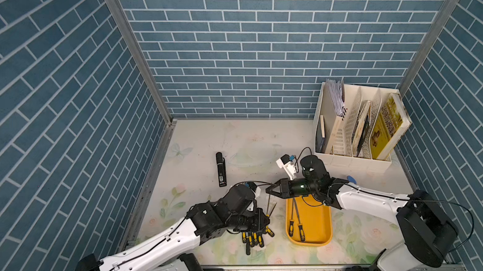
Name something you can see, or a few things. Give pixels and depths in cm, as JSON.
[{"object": "yellow cover book", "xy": [394, 122], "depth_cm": 90.1}, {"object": "purple striped papers", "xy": [336, 88], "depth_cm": 93.6}, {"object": "old black cover book", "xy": [359, 139], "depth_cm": 103.9}]
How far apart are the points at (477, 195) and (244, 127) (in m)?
0.98
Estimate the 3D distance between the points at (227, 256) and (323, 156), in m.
0.54
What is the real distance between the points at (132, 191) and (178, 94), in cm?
49.8
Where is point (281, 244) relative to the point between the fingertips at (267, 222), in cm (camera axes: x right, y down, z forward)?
5.2, 11.0, 8.1
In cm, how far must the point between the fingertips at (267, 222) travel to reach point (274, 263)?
16.3
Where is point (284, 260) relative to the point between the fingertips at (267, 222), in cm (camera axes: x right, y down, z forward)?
6.0, 15.2, 5.1
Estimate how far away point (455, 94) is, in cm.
80.9
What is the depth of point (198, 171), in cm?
102.7
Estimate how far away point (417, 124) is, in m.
1.02
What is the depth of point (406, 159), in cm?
110.9
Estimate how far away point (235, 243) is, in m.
0.83
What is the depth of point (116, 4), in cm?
80.8
